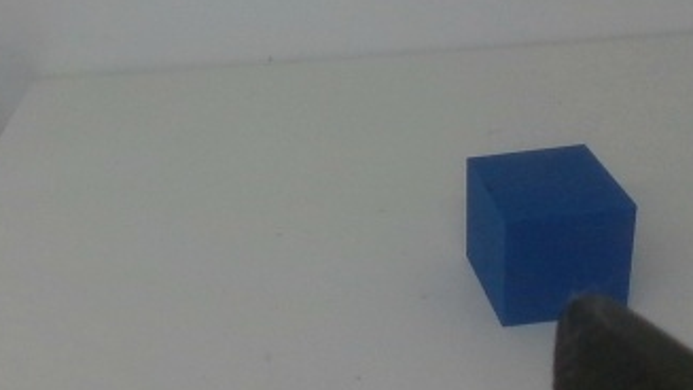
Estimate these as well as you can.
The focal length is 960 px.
Pick the nearer of the spot at (607, 198) and the spot at (382, 189).
(1) the spot at (382, 189)
(2) the spot at (607, 198)
Answer: (2)
i need the depth for the spot at (490, 41)
(1) 9.5 cm
(2) 17.9 cm
(3) 34.0 cm
(4) 64.4 cm
Answer: (4)
The spot at (532, 66) or the spot at (196, 166): which one is farther away from the camera?
(1) the spot at (196, 166)
(2) the spot at (532, 66)
Answer: (2)
